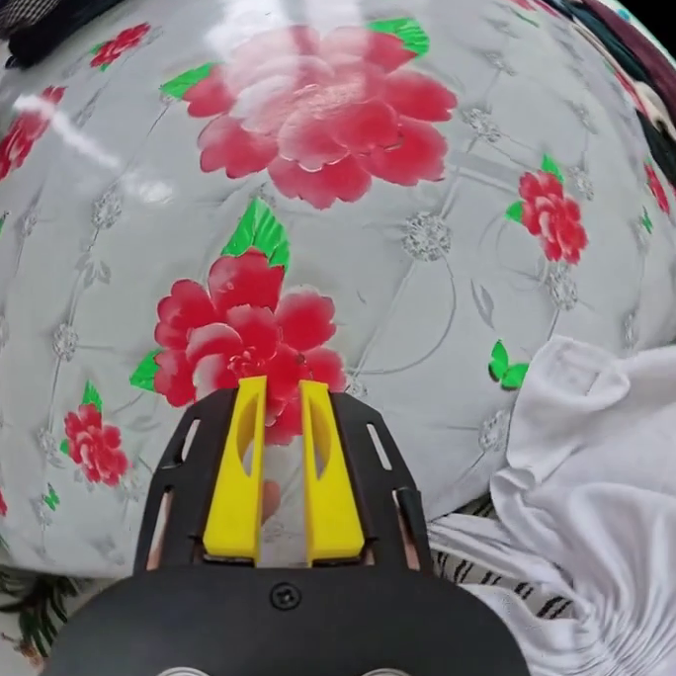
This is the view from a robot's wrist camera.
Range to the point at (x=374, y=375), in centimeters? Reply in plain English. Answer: Seen from the camera, the point at (x=374, y=375) lies at a depth of 23.7 cm.
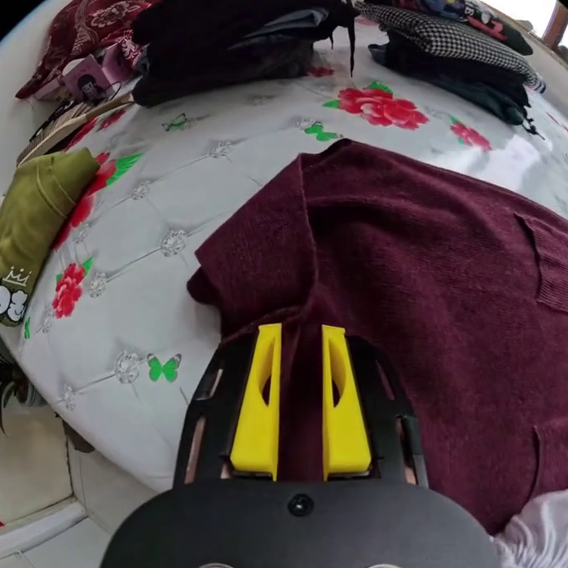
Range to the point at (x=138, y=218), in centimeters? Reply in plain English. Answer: Seen from the camera, the point at (x=138, y=218) lies at a depth of 27.2 cm.
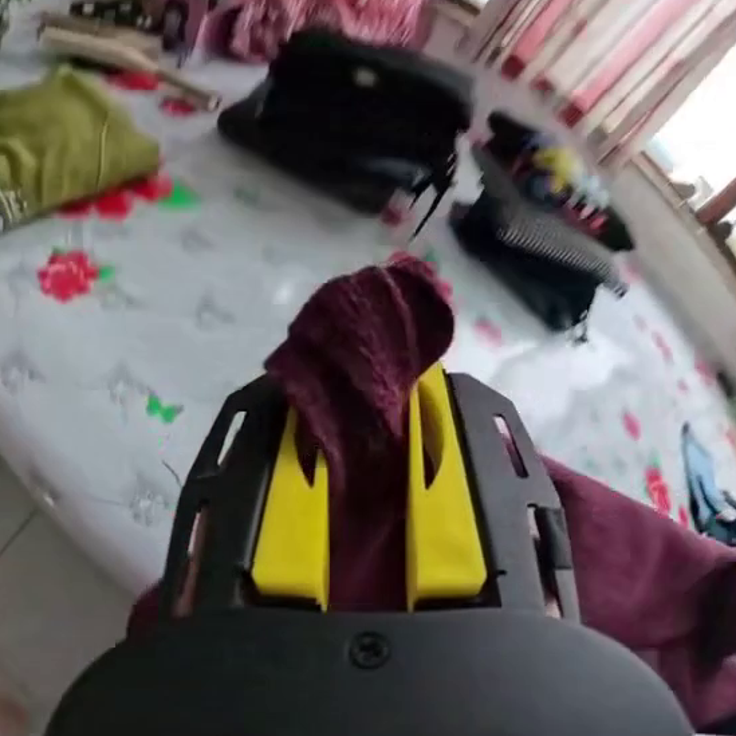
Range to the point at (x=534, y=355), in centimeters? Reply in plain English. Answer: Seen from the camera, the point at (x=534, y=355) lies at a depth of 75.0 cm.
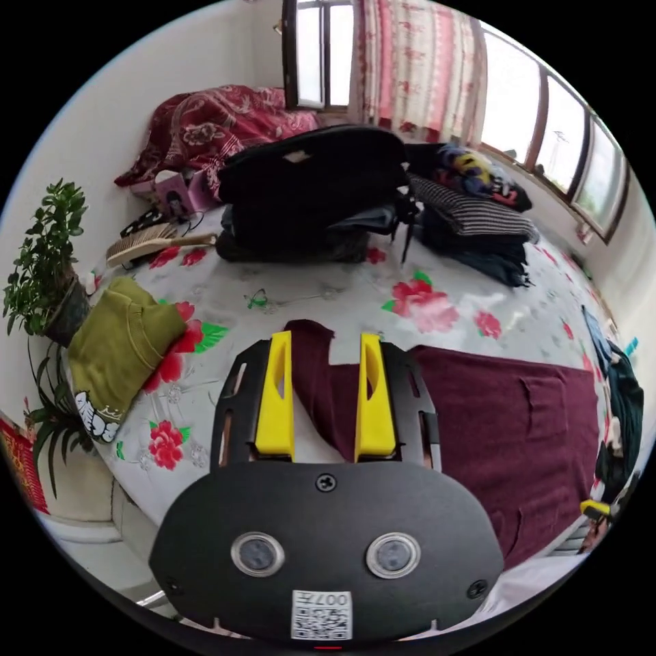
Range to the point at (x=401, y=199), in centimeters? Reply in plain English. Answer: Seen from the camera, the point at (x=401, y=199) lies at a depth of 33.3 cm.
